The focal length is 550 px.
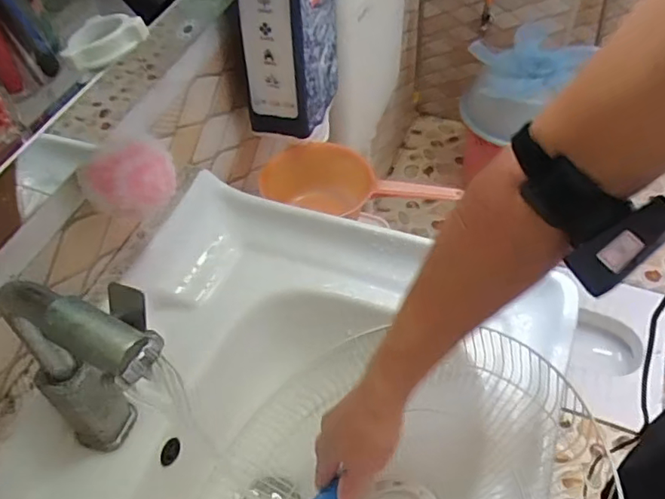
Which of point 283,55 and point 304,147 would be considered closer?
point 283,55

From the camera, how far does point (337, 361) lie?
25.31 inches

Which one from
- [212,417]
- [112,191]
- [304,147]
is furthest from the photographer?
[304,147]

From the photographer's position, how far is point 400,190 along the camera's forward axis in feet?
2.371

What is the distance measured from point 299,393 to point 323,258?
0.537 feet

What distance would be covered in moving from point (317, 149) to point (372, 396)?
0.419 m

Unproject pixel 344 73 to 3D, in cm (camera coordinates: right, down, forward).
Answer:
(2.0, -28.1, 87.5)

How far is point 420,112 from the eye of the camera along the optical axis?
1888mm

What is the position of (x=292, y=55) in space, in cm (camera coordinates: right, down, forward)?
(-5.0, -24.1, 68.2)

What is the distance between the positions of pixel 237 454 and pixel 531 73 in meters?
1.193

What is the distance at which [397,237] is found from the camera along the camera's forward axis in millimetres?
624

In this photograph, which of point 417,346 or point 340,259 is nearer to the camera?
point 417,346

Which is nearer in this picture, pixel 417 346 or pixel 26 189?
pixel 417 346

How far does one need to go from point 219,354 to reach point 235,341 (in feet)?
0.079

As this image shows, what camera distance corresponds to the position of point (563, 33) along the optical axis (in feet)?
5.280

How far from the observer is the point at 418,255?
62.0 centimetres

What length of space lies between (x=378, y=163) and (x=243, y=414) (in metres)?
1.288

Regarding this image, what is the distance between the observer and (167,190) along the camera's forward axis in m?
0.525

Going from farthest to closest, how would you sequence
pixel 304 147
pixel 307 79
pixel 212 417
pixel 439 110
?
pixel 439 110, pixel 304 147, pixel 307 79, pixel 212 417

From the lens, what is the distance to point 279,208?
26.40 inches

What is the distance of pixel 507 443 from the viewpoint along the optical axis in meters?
0.496

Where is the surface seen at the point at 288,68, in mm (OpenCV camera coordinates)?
(-56, -229, 692)

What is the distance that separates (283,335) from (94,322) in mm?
333
